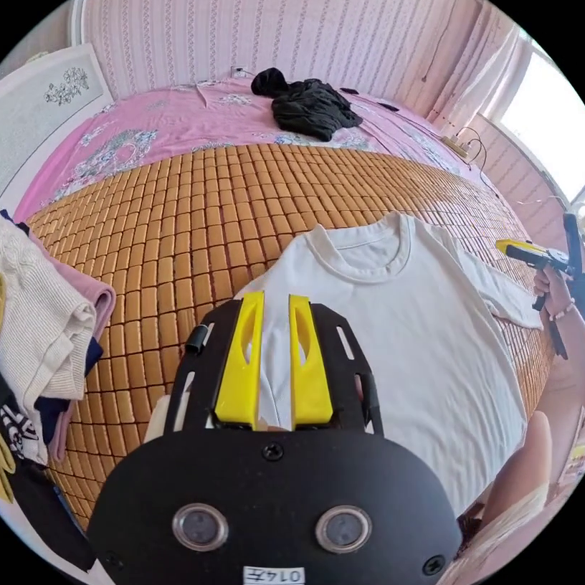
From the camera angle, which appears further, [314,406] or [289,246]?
[289,246]

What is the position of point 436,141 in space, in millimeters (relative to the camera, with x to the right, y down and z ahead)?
(836, -857, 781)

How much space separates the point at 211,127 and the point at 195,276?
1.627ft

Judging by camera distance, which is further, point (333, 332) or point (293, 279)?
point (293, 279)

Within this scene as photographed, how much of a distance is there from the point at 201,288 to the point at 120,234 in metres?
0.20

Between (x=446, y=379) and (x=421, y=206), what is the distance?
38.8 cm

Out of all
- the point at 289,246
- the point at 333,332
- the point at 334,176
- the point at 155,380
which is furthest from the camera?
the point at 334,176

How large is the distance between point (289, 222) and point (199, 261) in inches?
5.91

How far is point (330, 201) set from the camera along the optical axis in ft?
1.13

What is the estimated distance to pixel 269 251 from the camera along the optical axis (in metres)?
0.28

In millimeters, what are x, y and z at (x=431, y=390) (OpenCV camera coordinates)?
(201, 138, 228)

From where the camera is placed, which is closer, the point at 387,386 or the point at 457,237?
the point at 387,386

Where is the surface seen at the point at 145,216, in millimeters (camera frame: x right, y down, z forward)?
(-250, -131, 275)

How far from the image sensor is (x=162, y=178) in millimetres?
319

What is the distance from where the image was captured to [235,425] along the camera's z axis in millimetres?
58

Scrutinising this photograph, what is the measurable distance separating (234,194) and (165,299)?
0.21m

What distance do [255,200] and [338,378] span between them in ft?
1.05

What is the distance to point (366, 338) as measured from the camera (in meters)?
0.25

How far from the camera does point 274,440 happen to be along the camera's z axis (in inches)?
1.89

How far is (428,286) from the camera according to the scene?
0.974 ft

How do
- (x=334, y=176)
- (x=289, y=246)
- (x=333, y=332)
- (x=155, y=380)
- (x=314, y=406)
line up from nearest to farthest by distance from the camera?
1. (x=314, y=406)
2. (x=333, y=332)
3. (x=155, y=380)
4. (x=289, y=246)
5. (x=334, y=176)

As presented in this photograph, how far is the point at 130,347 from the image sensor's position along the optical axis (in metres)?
0.19

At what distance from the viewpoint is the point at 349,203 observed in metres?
0.35
